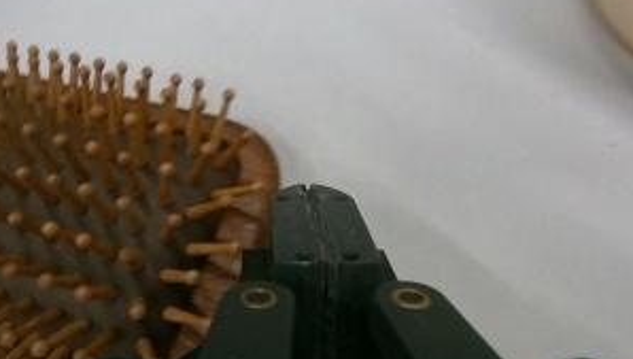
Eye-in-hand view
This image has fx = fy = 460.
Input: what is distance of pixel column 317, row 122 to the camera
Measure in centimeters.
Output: Close to 14.8 cm.
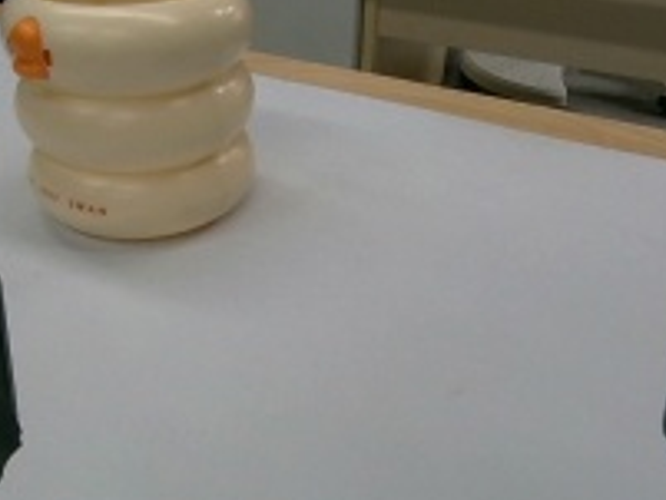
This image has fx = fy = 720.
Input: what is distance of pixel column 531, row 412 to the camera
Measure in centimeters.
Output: Close to 23.4 cm.
